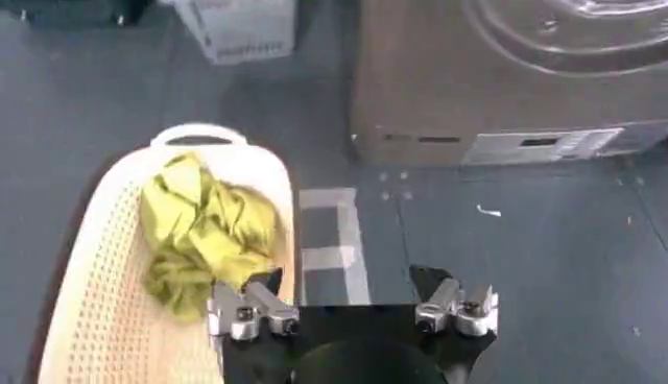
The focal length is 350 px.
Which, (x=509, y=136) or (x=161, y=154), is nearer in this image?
(x=161, y=154)

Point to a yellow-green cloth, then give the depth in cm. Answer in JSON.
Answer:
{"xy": [204, 235], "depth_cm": 53.6}

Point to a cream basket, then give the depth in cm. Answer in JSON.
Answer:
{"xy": [94, 302], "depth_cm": 44.3}

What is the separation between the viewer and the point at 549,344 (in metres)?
0.572

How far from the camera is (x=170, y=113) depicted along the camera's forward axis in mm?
771

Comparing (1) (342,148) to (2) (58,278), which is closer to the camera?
(2) (58,278)

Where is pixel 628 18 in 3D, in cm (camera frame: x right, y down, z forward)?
(37.2, -22.6, 43.5)

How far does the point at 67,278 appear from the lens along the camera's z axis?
401 millimetres

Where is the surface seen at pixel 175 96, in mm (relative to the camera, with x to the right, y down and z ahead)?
(-368, -231, 793)

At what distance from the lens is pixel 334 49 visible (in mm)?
875

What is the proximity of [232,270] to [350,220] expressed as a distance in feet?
0.791

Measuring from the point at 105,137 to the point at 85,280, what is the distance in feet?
1.388

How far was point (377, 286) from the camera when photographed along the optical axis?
0.613 metres

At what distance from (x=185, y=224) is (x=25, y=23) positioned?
80.6 centimetres

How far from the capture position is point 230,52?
81.2cm

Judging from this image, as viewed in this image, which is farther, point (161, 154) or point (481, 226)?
point (481, 226)

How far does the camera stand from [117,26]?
879 millimetres

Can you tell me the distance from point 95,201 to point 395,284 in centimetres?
47.7

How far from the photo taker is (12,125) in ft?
2.410
